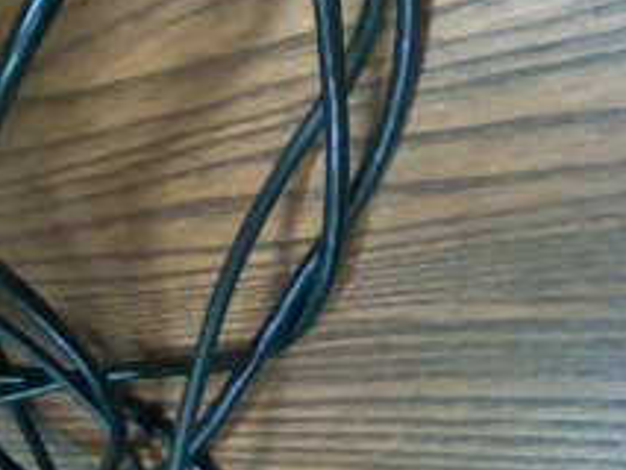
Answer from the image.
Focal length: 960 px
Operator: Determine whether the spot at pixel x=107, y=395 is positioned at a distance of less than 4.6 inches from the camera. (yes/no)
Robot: No.
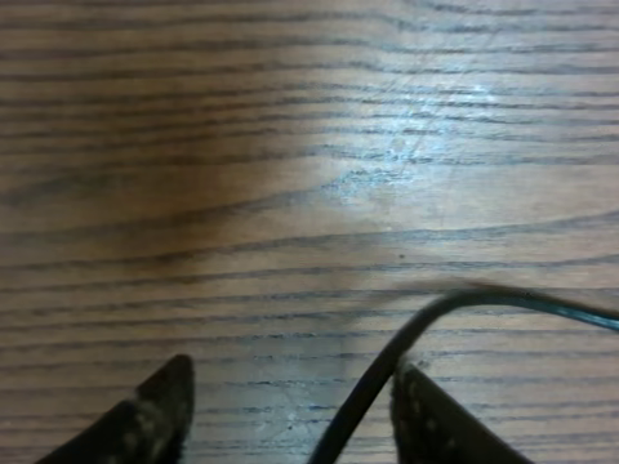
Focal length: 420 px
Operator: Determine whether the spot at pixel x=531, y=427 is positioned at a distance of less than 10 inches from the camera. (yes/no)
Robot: Yes.
